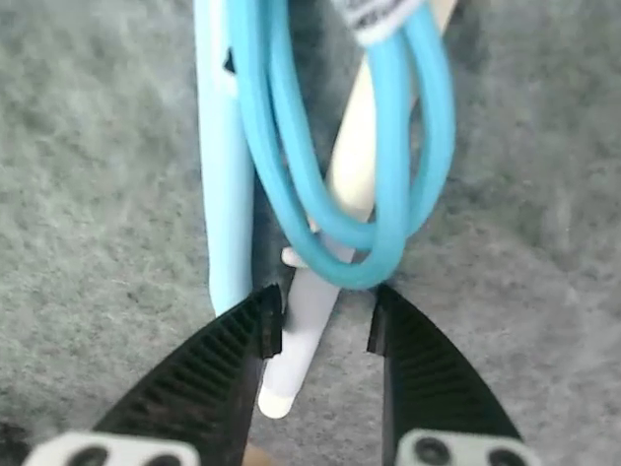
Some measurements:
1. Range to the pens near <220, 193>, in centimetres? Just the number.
9.9
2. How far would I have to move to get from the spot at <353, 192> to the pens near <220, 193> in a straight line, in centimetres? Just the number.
3.0
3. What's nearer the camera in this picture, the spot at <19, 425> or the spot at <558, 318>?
spot at <558, 318>
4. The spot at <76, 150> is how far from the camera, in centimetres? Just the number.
10.3
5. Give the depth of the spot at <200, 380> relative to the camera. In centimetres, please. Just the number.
9.3
